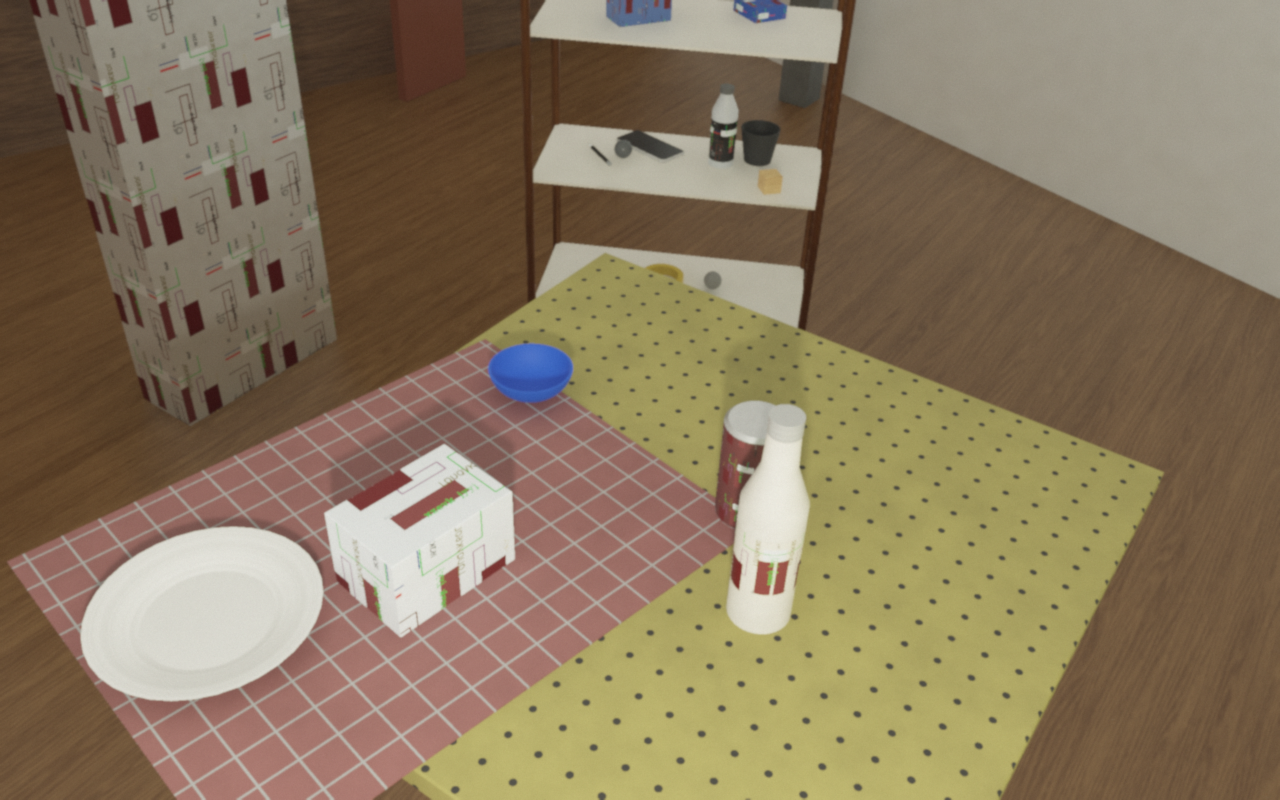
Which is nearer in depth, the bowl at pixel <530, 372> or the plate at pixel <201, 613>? The plate.
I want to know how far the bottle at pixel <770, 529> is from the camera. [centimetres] 95.3 centimeters.
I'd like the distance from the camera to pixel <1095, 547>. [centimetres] 114.0 centimeters.
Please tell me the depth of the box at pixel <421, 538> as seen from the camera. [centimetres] 98.5 centimeters.
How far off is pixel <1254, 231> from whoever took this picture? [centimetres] 333.4 centimeters.
